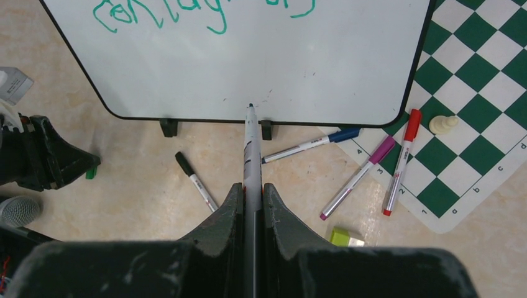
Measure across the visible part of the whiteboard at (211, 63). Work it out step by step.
Actual size: about 41.5 cm
Edges: (79, 63), (416, 63)
Size in pixels = 416 - 79 = 337 px
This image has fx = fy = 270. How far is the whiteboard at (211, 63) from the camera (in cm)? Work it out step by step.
Distance = focal length * actual size / size in pixels = 270 * 41.5 / 337 = 33.2 cm
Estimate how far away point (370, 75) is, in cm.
29.1
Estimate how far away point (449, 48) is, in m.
0.346
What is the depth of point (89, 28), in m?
0.321
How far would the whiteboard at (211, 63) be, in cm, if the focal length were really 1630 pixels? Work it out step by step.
Distance = focal length * actual size / size in pixels = 1630 * 41.5 / 337 = 200.7 cm
